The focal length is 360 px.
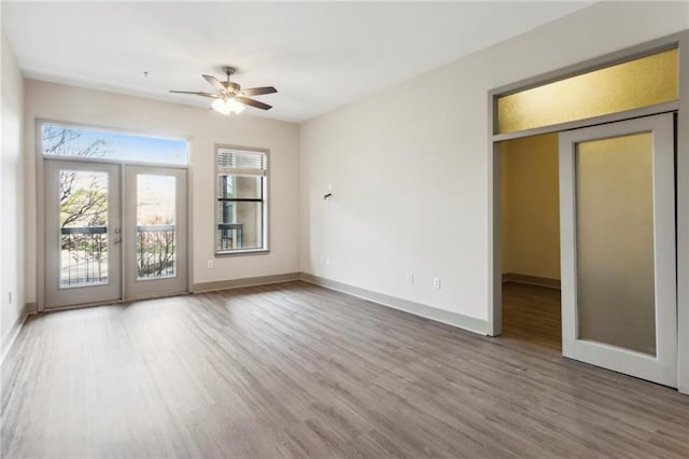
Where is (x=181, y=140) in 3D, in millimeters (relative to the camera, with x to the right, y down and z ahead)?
(-2763, -1505, 6105)

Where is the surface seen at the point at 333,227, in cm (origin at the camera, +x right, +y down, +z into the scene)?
(-20, -3, 641)

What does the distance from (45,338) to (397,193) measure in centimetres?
445

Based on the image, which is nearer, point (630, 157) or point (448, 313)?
point (630, 157)

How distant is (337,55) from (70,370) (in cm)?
408

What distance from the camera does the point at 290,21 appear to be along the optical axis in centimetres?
344

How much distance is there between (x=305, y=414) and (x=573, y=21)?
3.98m

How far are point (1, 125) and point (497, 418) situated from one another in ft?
16.1

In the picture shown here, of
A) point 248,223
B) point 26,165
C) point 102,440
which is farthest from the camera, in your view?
point 248,223

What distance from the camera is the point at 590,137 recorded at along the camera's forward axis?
10.4 feet

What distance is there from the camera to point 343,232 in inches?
242

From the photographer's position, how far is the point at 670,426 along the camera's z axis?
7.38 ft

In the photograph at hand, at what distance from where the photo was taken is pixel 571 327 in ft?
10.8

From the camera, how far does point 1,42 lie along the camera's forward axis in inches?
138

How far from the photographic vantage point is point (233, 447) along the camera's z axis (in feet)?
6.70

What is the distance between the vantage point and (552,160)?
6.60 metres

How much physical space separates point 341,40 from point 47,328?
4.70 meters

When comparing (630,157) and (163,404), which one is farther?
(630,157)

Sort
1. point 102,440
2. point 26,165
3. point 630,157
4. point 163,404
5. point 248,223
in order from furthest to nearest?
point 248,223
point 26,165
point 630,157
point 163,404
point 102,440

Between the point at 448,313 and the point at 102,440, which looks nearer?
the point at 102,440

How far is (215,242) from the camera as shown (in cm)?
637

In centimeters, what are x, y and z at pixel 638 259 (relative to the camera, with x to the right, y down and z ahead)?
(240, 24, 294)

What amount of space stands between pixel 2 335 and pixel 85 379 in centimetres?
131
